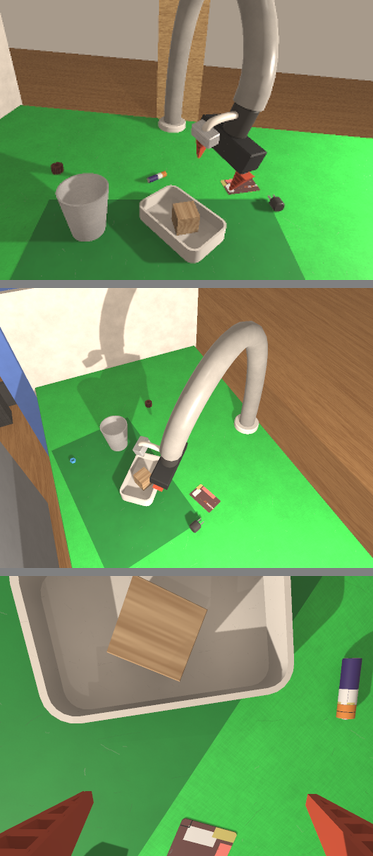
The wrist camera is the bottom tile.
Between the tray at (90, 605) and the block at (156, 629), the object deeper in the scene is the tray.
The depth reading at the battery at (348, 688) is 0.208 m.
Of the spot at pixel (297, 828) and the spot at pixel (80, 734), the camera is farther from the spot at pixel (297, 828).
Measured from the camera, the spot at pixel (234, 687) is 0.204 m away.
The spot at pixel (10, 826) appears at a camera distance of 0.202 m.
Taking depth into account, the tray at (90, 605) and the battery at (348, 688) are 0.207 m apart.
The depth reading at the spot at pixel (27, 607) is 0.153 m.
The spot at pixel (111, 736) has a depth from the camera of 0.201 m.
